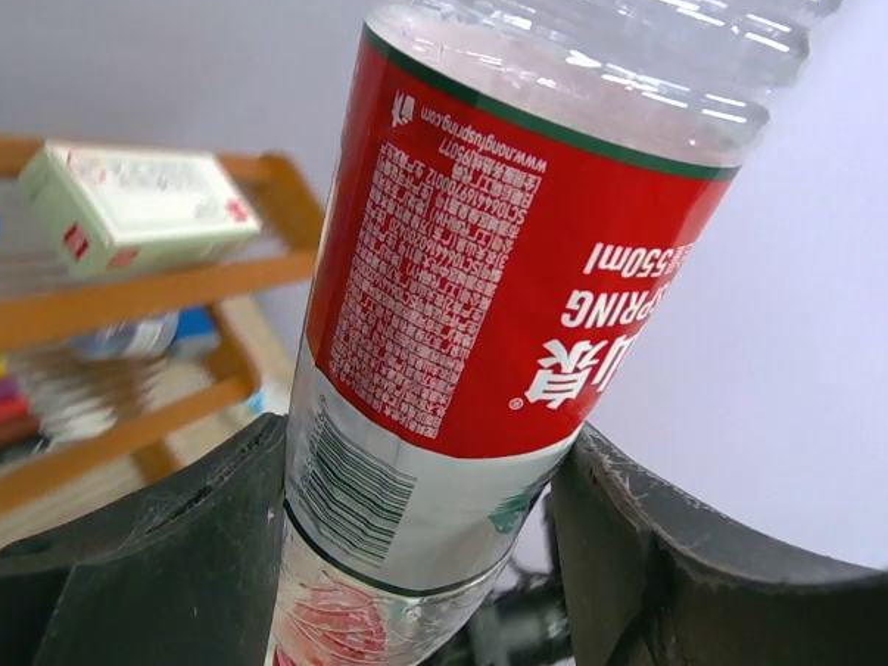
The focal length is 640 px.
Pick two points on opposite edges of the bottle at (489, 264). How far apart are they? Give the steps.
Real size ≈ 5.1 cm
Endpoints: (337, 173), (628, 347)
Size in the image = √((628 - 337)² + (347 - 173)²) = 339 px
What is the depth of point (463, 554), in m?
0.12
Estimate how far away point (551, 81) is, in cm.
7.5
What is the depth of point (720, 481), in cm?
74.5
